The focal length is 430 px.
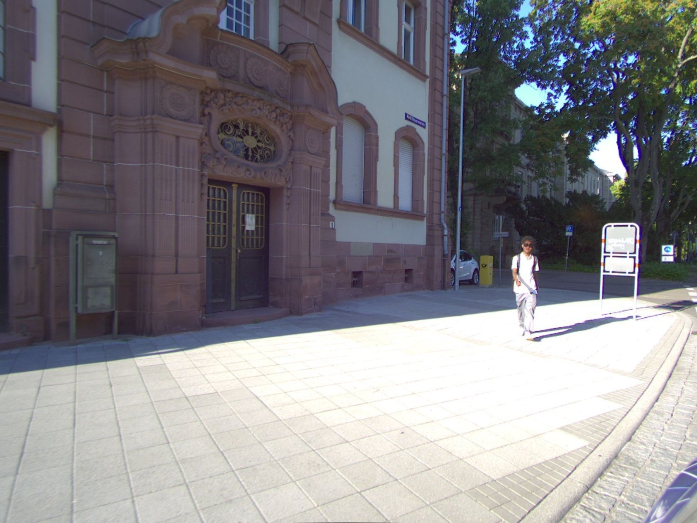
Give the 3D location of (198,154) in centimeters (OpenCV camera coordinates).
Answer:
(-241, -167, 695)

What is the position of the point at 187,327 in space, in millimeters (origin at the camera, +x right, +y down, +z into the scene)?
(-2537, 1003, 6799)

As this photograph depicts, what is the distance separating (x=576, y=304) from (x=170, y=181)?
1076 centimetres

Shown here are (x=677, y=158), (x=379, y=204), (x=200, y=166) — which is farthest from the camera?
(x=677, y=158)

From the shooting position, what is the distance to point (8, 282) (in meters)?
5.86

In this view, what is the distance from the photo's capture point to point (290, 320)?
311 inches

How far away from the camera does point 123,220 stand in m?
6.52

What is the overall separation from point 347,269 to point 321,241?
4.61ft

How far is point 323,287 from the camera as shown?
10.1 m

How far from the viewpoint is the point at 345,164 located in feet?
37.2

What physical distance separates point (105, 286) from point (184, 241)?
130 centimetres

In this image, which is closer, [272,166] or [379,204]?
[272,166]

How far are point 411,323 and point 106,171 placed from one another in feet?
18.6

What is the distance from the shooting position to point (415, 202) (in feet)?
45.7

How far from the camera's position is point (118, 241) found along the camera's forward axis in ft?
20.2

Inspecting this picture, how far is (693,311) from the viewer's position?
11842mm

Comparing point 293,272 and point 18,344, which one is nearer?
point 18,344

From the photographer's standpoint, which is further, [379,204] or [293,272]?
[379,204]

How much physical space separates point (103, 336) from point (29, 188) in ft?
7.13

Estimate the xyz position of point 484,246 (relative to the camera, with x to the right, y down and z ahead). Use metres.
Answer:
(11.19, -1.21, 35.54)

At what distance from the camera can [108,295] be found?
6.01m

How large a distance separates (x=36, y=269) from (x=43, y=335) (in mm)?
885

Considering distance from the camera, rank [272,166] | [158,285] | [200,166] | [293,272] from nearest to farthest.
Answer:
[158,285]
[200,166]
[272,166]
[293,272]
